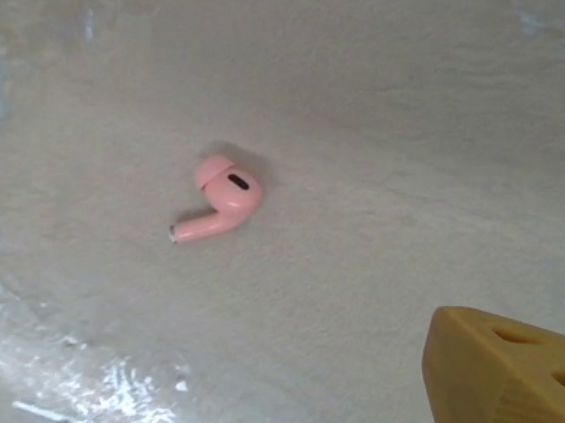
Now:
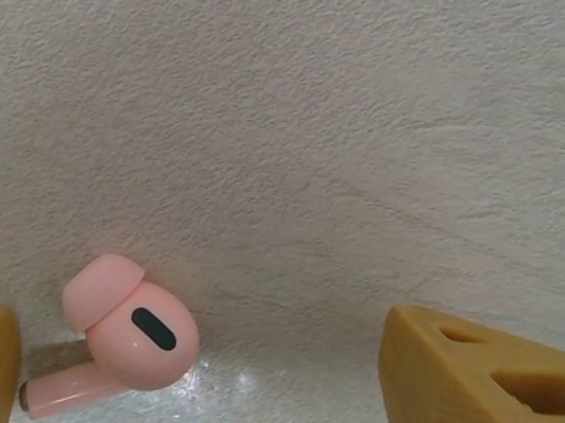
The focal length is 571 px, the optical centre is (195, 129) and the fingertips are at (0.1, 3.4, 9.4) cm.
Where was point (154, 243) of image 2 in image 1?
[240, 148]
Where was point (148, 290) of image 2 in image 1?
[235, 169]
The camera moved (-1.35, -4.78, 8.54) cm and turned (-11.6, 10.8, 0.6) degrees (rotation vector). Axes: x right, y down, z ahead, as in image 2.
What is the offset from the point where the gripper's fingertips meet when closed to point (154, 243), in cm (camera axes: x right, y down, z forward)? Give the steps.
In image 1: (240, 148)
Lens distortion: small
With the camera's turn undone = (240, 148) rotated by (11.6, -10.8, -0.6) degrees = (131, 31)
Shift in y = 31 - 243 = -212 px
Pixels from centre = 31 - 129 = -98 px
Depth = (focal length * move down - pixels from centre * move ahead) / shift = (571 * (-4.78) - (-98) * 8.54) / (-212) = (-2729.38 - (-836.92)) / (-212) = -1892.46 / (-212) = 8.9 cm
Right of the camera = (x - centre x) * depth / focal length = (154 - 195) * 8.9 / 571 = -0.6 cm
Down from the camera = (y - centre y) * depth / focal length = (243 - 129) * 8.9 / 571 = 1.8 cm
From the fingertips = (right, down, depth) - fingertips = (-0.6, 1.8, 8.9) - (0.1, 3.4, 9.4) = (-0.7, -1.6, -0.5) cm
Would closing now pinch that exact spot? maybe
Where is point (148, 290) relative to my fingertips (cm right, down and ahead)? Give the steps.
In image 1: (235, 169)
Lens distortion: small
With the camera's turn undone = (235, 169) rotated by (11.6, -10.8, -0.6) degrees = (126, 53)
Shift in y = 53 - 290 = -237 px
Pixels from centre = 53 - 129 = -76 px
Depth = (focal length * move down - pixels from centre * move ahead) / shift = (571 * (-4.78) - (-76) * 8.54) / (-237) = (-2729.38 - (-649.04)) / (-237) = -2080.34 / (-237) = 8.8 cm
Right of the camera = (x - centre x) * depth / focal length = (148 - 195) * 8.8 / 571 = -0.7 cm
Down from the camera = (y - centre y) * depth / focal length = (290 - 129) * 8.8 / 571 = 2.5 cm
From the fingertips = (right, down, depth) - fingertips = (-0.7, 2.5, 8.8) - (0.1, 3.4, 9.4) = (-0.8, -0.9, -0.6) cm
Would closing now pinch that exact spot? maybe
